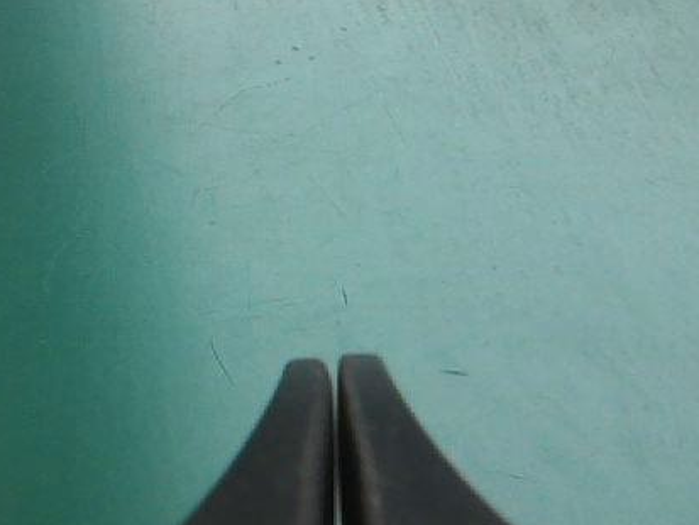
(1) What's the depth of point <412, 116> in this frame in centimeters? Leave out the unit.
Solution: 38.8
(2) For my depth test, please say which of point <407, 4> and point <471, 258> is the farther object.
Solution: point <407, 4>
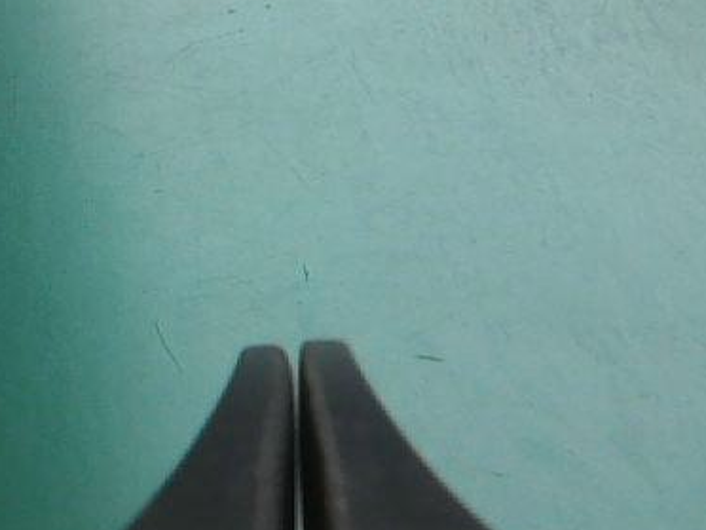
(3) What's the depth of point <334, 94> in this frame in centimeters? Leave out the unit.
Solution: 37.7
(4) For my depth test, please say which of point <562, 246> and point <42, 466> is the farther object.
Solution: point <562, 246>
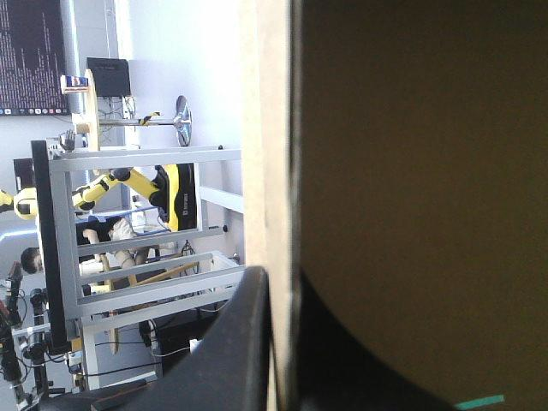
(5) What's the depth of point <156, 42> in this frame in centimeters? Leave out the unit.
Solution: 440.2
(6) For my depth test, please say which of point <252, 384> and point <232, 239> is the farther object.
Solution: point <232, 239>
